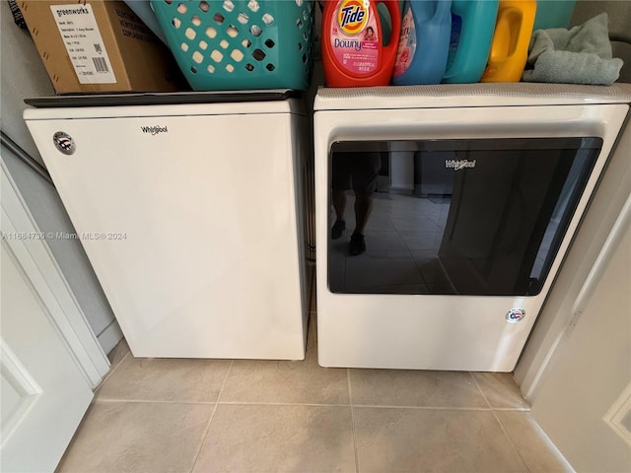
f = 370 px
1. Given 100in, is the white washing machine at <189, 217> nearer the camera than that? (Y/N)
Y.
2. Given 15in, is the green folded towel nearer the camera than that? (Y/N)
N.
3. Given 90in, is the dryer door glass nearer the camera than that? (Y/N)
Y.
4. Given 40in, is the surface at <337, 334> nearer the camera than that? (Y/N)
N.
